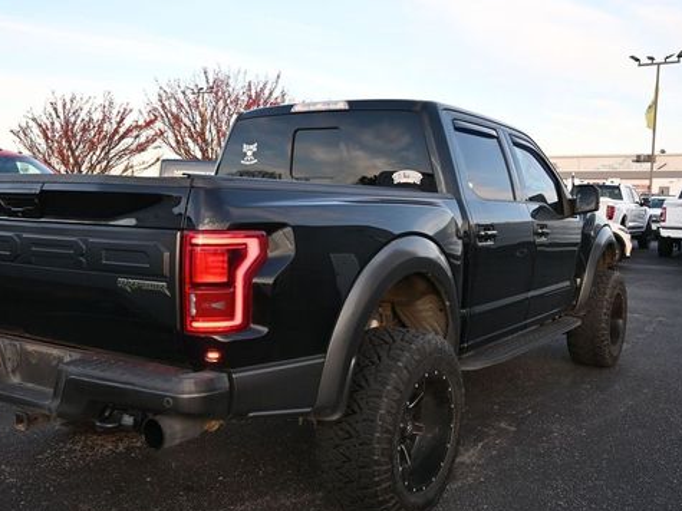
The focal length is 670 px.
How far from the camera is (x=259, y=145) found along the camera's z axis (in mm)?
4100

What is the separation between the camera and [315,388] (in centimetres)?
249

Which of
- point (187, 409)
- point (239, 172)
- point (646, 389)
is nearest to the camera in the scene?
point (187, 409)

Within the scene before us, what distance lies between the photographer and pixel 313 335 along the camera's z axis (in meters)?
2.47

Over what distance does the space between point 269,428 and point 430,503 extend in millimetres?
1360

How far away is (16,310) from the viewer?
2.70 meters

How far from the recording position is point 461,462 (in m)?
3.50

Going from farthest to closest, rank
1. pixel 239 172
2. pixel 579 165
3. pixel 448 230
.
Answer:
pixel 579 165, pixel 239 172, pixel 448 230

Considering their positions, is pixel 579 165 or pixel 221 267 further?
pixel 579 165

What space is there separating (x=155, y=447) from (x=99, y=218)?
2.71ft

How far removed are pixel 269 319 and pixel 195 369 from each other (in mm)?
294

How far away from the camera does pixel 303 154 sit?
12.8ft

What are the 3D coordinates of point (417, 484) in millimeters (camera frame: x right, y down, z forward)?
(329, 991, 2853)

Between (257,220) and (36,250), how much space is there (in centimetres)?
90

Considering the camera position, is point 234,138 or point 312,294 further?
point 234,138

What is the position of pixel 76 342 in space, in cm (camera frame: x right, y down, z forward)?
(-100, 33, 256)

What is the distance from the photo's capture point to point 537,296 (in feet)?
14.3

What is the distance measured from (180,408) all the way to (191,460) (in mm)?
1485

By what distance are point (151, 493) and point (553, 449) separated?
2151 millimetres

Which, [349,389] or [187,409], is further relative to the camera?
[349,389]

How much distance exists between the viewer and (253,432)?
389cm

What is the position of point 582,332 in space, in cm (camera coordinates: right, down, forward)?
(192, 61, 523)

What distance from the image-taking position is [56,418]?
8.36 feet
